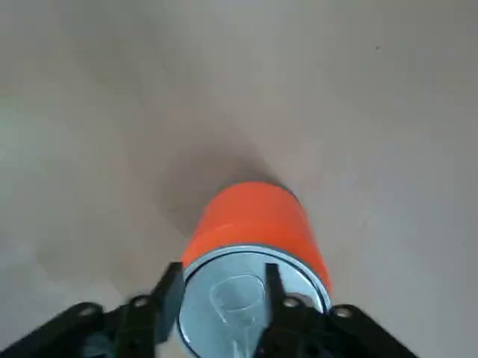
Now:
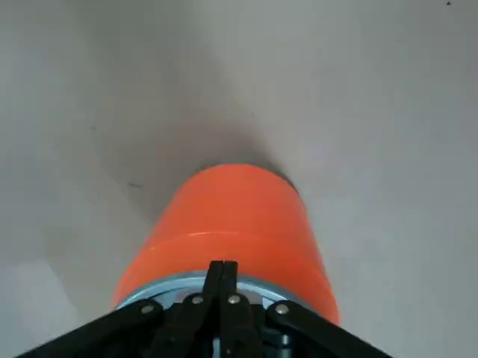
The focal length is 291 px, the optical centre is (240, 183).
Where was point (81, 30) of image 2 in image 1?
[125, 100]
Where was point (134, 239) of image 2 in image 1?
[172, 251]
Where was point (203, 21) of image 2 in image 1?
[209, 82]
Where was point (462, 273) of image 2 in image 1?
[442, 249]
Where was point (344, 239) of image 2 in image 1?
[339, 232]
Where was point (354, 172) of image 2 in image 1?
[337, 177]
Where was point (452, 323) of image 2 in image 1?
[444, 294]
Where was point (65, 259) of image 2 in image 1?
[119, 273]
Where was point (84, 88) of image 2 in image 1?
[128, 139]
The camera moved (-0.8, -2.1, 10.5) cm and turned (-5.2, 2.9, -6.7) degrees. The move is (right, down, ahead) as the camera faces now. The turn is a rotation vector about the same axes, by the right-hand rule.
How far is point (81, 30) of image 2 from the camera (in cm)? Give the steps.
Same point in image 1: (125, 100)
Lens distortion: small
Corrected for the turn = (125, 100) rotated by (5.2, -2.9, 6.7) degrees = (116, 54)
Disparity in x = 116 − 81 = 35 px
Pixels from centre = 116 − 240 = -124 px
Depth = (focal length × move right − pixels from centre × move ahead) / disparity = (291 × (-0.8) − (-124) × 10.5) / 35 = (-232.8 − (-1302)) / 35 = 1069.2 / 35 = 30.5 cm
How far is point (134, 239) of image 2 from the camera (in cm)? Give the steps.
Same point in image 1: (172, 251)
Lens distortion: small
Corrected for the turn = (172, 251) rotated by (5.2, -2.9, 6.7) degrees = (152, 215)
Disparity in y = 215 − 239 = -24 px
Pixels from centre = 215 − 183 = 32 px
Depth = (focal length × move down − pixels from centre × move ahead) / disparity = (291 × (-2.1) − 32 × 10.5) / (-24) = (-611.1 − 336) / (-24) = -947.1 / (-24) = 39.5 cm
